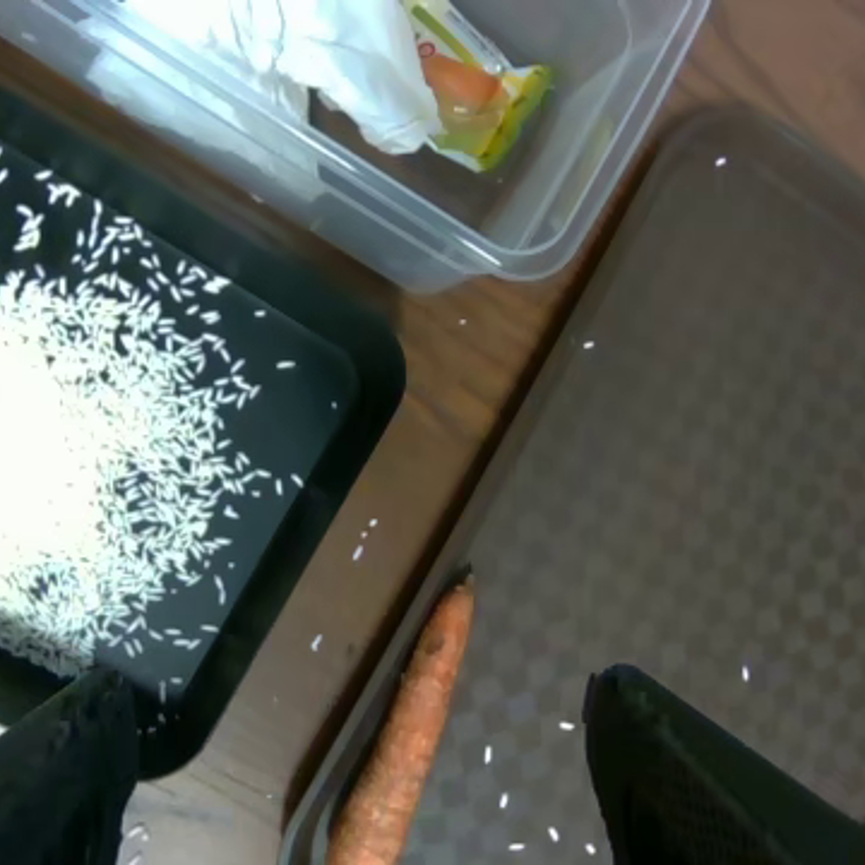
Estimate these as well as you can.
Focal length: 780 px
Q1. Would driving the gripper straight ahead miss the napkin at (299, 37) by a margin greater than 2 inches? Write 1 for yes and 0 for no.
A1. 1

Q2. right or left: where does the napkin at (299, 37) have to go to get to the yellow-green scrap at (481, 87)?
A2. Right.

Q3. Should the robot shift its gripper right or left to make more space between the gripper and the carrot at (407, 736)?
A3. Left.

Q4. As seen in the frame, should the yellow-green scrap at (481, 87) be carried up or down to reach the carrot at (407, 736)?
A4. Down.

